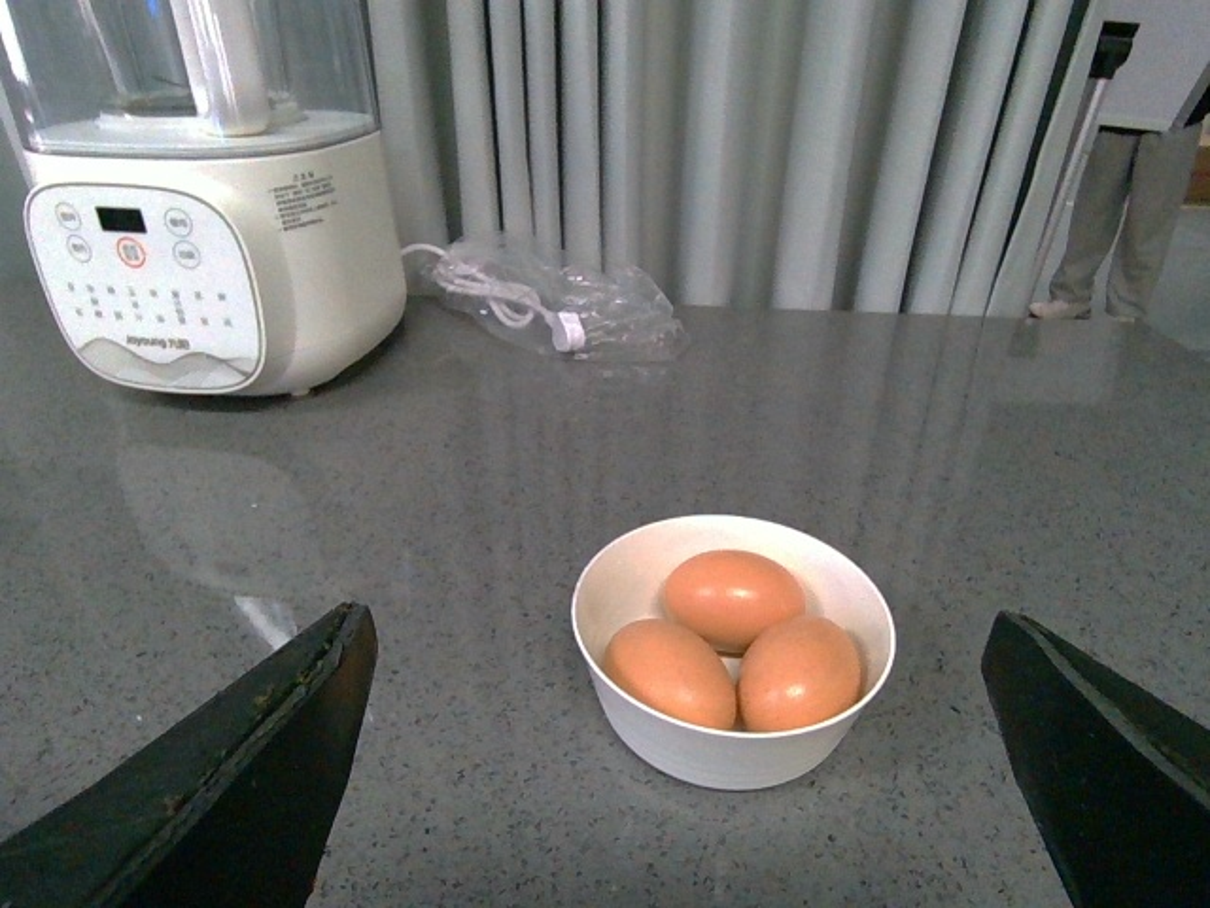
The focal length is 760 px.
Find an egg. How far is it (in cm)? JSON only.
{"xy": [656, 661], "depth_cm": 26.5}
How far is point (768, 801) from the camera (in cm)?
26.0
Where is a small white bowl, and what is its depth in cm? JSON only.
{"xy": [619, 585], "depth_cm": 31.0}
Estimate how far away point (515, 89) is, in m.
0.63
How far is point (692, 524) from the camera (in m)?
0.33
